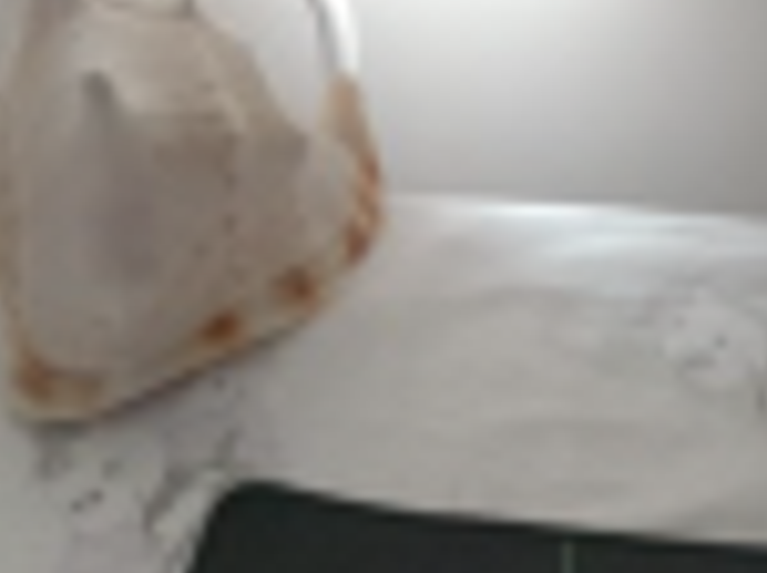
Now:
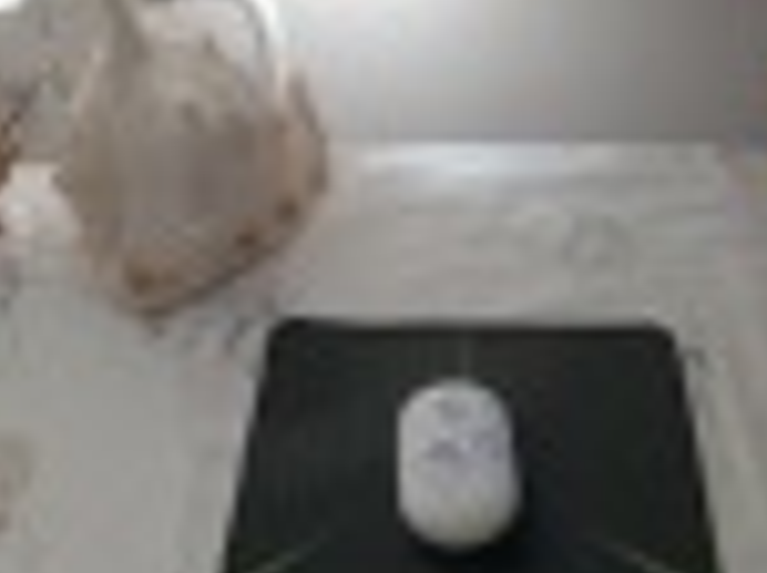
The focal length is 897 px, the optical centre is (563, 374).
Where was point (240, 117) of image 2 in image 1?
[213, 121]
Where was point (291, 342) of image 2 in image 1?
[246, 527]
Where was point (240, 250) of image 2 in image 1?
[206, 342]
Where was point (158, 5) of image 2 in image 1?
out of view
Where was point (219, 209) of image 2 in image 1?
[161, 271]
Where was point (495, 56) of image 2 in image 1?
[650, 94]
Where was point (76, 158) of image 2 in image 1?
out of view
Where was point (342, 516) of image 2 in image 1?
out of view
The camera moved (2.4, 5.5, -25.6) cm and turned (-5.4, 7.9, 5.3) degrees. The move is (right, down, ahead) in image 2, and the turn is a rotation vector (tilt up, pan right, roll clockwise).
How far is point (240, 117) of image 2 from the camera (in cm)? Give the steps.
Same point in image 1: (213, 121)
Lens distortion: too large to triangulate
Depth by eye ≈ 53.6 cm
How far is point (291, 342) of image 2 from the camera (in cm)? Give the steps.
Same point in image 1: (246, 527)
Lens distortion: too large to triangulate
Depth by eye ≈ 53.4 cm
